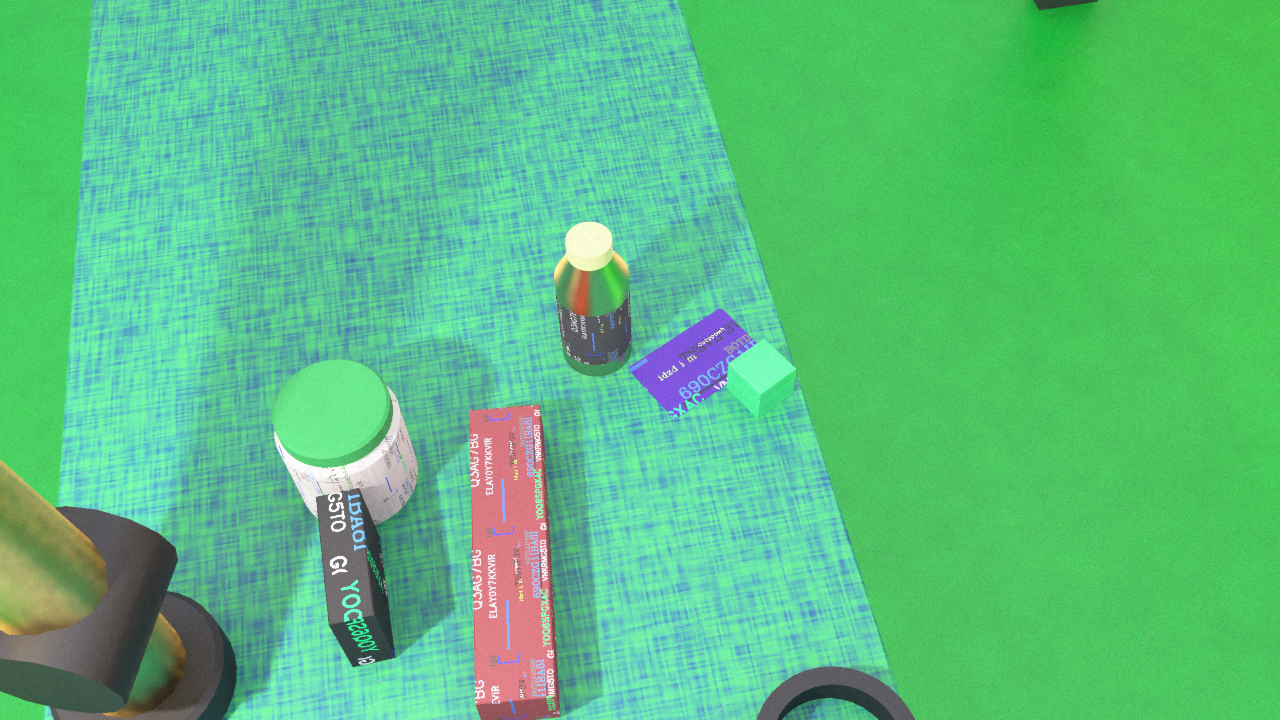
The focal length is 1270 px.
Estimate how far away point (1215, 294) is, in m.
1.764
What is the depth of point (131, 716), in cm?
73.1
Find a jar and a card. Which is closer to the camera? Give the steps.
Jar: at (345, 436), depth ≈ 76.4 cm
Card: at (692, 363), depth ≈ 90.3 cm
Depths: 76.4 < 90.3
Answer: jar
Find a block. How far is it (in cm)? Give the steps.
Location: (761, 378)
Edge pixels: (739, 400), (782, 356)
Span in pixels = √((782 − 739)² + (400 − 356)²) = 62 px
Real span ≈ 4.3 cm
Distance = focal length × real span ÷ span in pixels = 1270 × 4.3 ÷ 62 = 88.1 cm
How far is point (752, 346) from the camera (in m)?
0.910
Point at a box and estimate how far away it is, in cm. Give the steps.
Location: (512, 567)
Edge pixels: (472, 565), (550, 561)
Span in pixels = √((550 − 472)² + (565 − 561)²) = 78 px
Real span ≈ 4.8 cm
Distance = focal length × real span ÷ span in pixels = 1270 × 4.8 ÷ 78 = 78.2 cm
